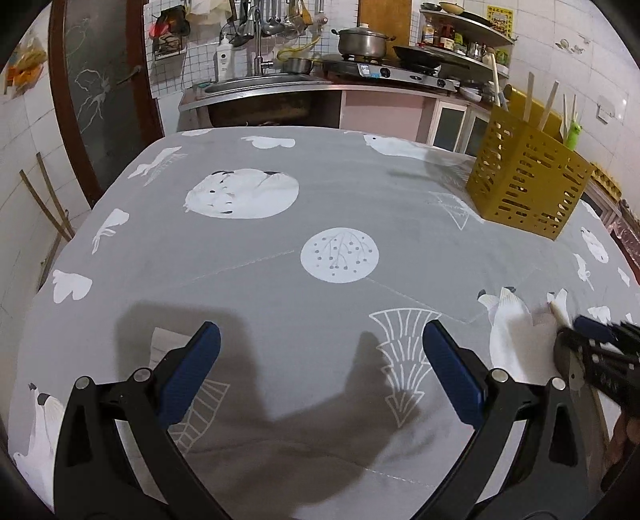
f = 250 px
* **the spot at pixel <411, 224> observed depth:** 22 cm.
* **3D dist the spot at pixel <117, 161> to the spot at pixel <356, 164>:** 152 cm.
* **nearer item, the spot at pixel <519, 151> vs the spot at pixel <486, 77>:** The spot at pixel <519, 151>.
* **sensor-to-spot at pixel <356, 164> distance:** 29 cm.
* **larger camera distance the spot at pixel <117, 161> or the spot at pixel <268, 161>:** The spot at pixel <117, 161>.
* **the spot at pixel <444, 179> z distance from camera:** 29 cm.
* **3D dist the spot at pixel <411, 224> to the spot at pixel <519, 151>:** 15 cm.
